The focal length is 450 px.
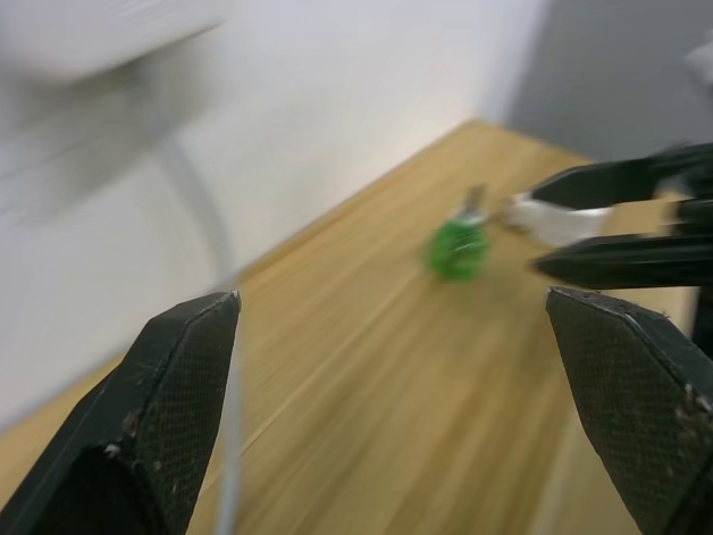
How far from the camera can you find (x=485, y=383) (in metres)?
0.311

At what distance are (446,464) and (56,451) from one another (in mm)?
249

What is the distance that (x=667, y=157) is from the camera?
218mm

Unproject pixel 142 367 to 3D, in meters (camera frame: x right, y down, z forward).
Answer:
(-0.032, 0.015, 0.067)

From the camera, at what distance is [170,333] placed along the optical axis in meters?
0.074

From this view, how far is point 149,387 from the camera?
6.3 centimetres

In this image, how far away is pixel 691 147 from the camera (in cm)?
21.3

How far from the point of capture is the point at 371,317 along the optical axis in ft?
1.113

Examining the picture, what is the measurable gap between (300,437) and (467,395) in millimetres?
115

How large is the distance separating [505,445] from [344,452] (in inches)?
3.96

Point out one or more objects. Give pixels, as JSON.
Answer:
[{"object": "green bottle", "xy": [456, 249]}]

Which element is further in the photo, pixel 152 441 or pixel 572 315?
pixel 572 315

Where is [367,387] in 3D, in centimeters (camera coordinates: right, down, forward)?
(0.7, 8.0, 29.9)

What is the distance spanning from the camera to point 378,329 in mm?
333

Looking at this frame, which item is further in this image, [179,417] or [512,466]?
[512,466]

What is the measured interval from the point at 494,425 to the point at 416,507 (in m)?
0.074

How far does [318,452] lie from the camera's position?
10.43 inches

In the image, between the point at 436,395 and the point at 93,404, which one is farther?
the point at 436,395
